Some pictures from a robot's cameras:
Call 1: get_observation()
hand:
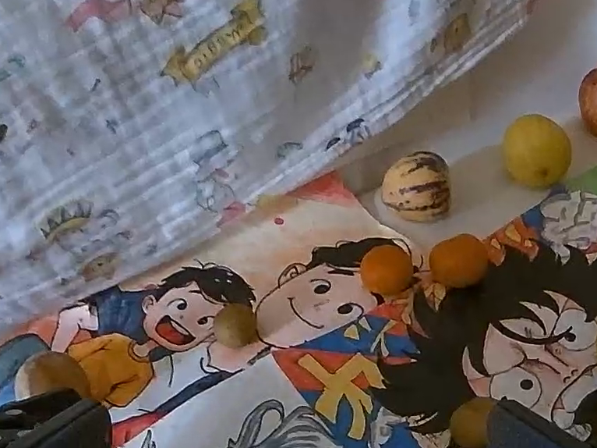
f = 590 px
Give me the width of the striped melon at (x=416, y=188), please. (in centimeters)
Approx. 5.1 cm.
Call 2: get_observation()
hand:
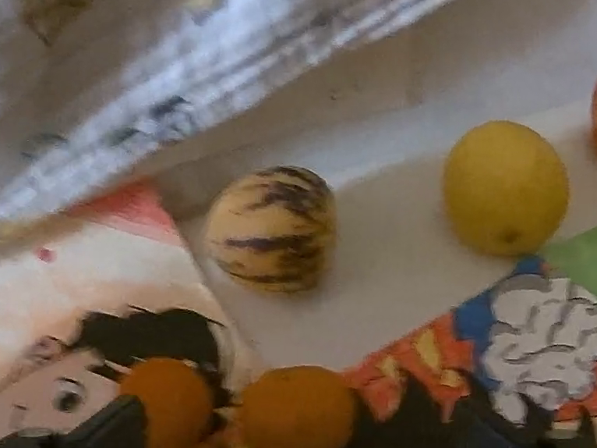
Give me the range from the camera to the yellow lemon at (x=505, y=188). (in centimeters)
Approx. 22.6 cm.
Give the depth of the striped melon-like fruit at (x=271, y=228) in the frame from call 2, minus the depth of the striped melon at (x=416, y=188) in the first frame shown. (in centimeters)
-18.7 cm.
